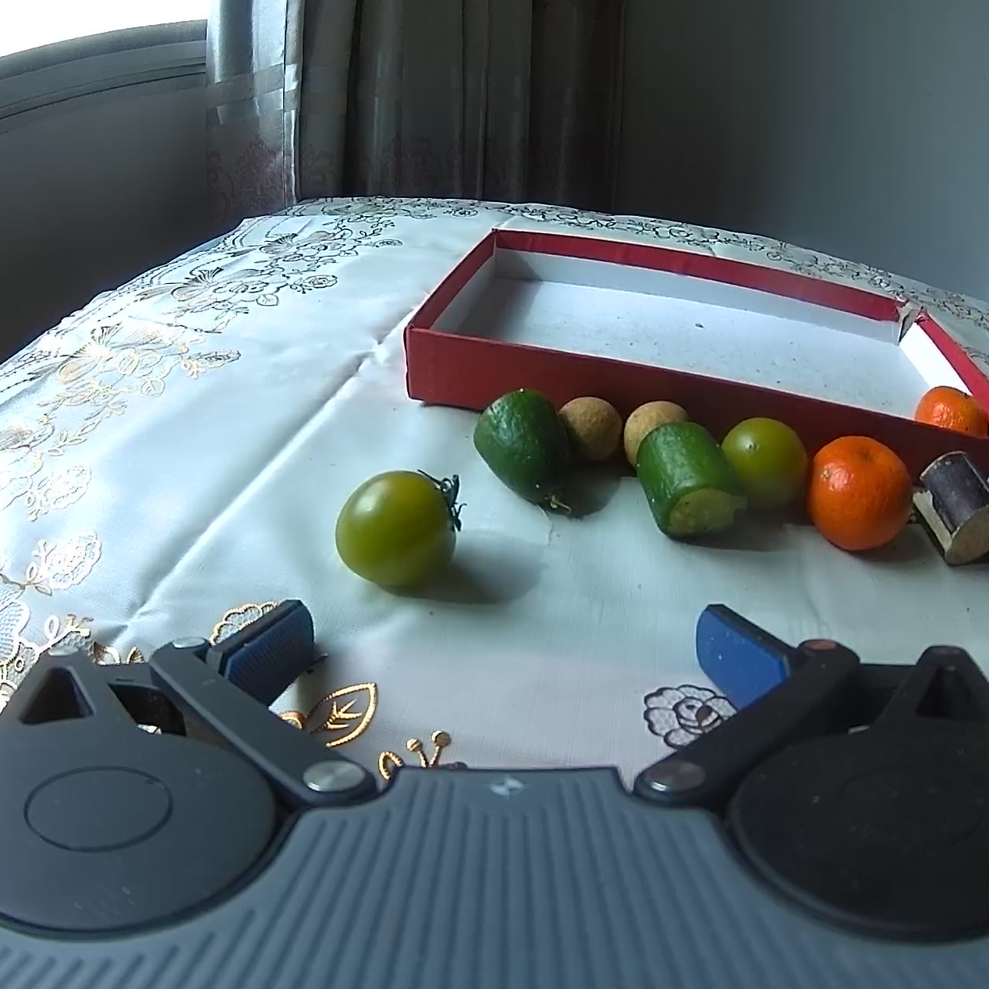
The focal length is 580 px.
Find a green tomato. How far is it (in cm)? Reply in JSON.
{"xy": [397, 527], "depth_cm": 15.2}
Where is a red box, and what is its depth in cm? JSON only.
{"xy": [585, 373], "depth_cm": 22.0}
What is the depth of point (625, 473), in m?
0.217
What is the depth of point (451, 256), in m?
0.434
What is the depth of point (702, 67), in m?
0.978
